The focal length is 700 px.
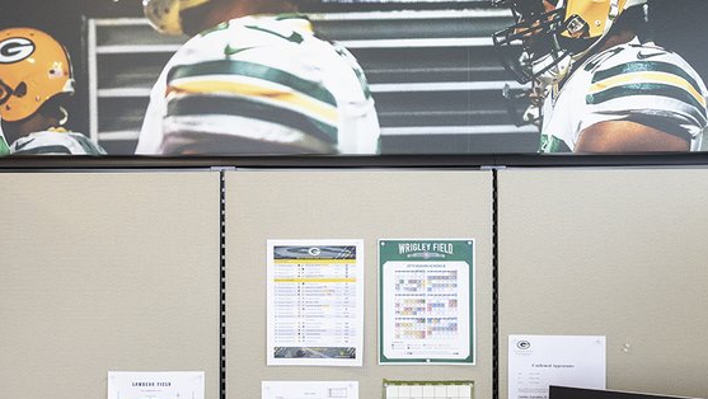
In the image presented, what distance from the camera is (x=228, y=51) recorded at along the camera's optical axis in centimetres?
146

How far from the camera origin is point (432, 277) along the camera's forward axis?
138 cm

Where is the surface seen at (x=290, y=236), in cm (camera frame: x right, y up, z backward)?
(-13, -7, -137)

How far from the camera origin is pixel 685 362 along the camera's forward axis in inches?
54.7

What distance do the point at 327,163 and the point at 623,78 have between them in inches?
25.6

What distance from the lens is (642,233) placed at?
140cm

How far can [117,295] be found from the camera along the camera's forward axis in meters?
1.36

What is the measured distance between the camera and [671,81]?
1485 mm

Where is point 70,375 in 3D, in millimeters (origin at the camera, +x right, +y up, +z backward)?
(-558, -346, -1359)

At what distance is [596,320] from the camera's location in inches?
54.9

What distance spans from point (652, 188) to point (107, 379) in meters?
1.13

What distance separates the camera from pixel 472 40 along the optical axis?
1.48 metres

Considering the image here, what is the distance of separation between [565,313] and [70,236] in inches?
38.8

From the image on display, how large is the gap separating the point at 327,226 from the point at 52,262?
0.55 m

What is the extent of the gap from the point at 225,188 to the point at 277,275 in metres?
0.20

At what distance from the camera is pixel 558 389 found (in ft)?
4.39

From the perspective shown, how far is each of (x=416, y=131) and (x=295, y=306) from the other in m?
0.45

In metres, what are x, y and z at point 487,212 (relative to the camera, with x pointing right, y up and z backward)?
(0.26, -0.03, -1.39)
